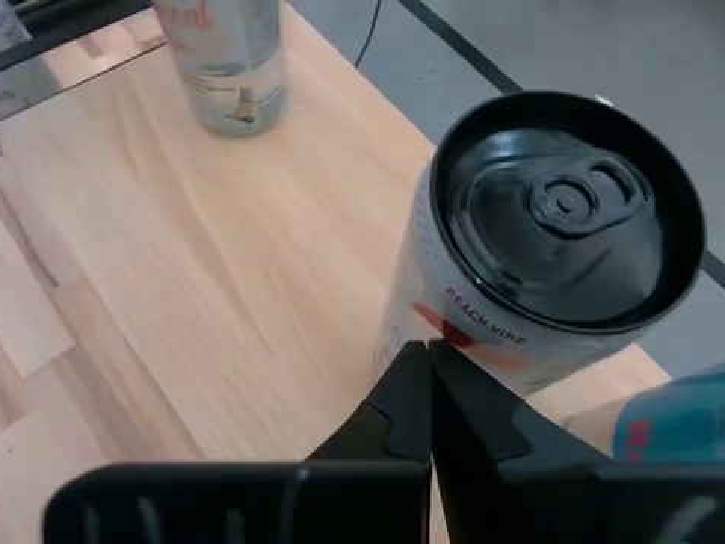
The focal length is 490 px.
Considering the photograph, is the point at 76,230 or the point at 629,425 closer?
the point at 629,425

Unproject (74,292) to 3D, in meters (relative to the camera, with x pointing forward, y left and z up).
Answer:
(0.398, 0.228, -0.016)

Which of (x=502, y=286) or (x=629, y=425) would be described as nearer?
(x=502, y=286)

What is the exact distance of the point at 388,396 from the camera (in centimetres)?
7.7

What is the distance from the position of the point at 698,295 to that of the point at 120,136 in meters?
1.541

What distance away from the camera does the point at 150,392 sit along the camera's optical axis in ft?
1.214

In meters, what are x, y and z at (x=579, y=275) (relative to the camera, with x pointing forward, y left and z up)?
(0.103, -0.047, -0.001)

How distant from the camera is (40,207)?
0.867 ft

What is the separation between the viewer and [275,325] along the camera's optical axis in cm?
24.4

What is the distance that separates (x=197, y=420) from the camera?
0.224 m

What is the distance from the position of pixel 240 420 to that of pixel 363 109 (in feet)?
0.633

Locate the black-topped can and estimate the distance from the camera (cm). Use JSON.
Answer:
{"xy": [473, 327], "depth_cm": 11.3}

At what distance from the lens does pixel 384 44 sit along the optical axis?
1.718 meters

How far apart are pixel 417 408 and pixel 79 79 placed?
319mm

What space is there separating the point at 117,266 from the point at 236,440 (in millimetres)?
108

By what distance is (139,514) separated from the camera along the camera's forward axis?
0.037 m

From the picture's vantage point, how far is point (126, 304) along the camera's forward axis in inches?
9.64
